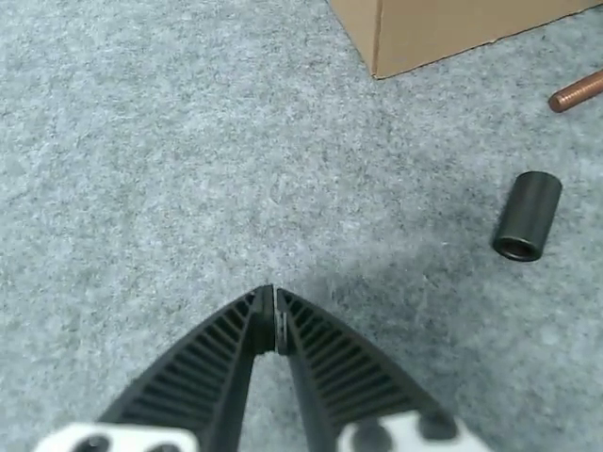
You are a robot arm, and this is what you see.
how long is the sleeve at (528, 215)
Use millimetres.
Somewhere around 35 millimetres.

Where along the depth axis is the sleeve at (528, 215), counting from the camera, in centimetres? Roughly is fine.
Depth: 15 centimetres.

